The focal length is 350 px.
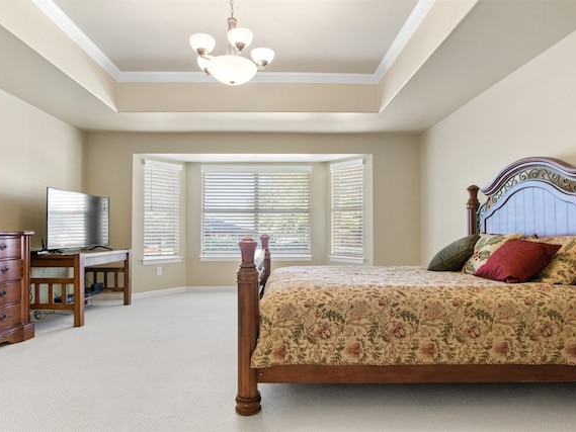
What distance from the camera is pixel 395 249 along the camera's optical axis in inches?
206

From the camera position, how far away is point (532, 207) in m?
2.86

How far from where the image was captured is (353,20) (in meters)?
3.10

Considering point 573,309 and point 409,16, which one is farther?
point 409,16

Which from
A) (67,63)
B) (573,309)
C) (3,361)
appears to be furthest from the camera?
(67,63)

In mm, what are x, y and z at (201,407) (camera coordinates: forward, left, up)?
(2003, 491, -1089)

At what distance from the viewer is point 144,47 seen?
11.4 feet

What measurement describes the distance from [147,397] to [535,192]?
316 cm

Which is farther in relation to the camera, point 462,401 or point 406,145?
point 406,145

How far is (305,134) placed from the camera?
5.22 m

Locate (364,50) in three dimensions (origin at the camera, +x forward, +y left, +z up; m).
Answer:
(3.60, -0.78, 1.68)

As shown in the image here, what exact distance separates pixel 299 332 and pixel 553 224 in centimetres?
213

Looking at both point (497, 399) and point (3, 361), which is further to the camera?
point (3, 361)

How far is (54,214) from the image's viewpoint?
12.5 feet

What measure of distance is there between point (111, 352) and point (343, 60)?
3.59 m

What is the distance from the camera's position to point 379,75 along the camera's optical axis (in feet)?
13.5

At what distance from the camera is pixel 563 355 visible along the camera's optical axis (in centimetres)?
195

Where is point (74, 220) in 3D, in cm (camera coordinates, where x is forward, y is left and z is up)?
(411, 251, -5)

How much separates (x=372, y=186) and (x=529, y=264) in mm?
3036

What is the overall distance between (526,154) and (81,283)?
14.6 ft

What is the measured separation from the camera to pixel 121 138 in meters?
5.13

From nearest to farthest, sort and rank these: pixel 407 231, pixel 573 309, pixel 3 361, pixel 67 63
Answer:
pixel 573 309
pixel 3 361
pixel 67 63
pixel 407 231

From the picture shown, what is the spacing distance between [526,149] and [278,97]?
2556 millimetres
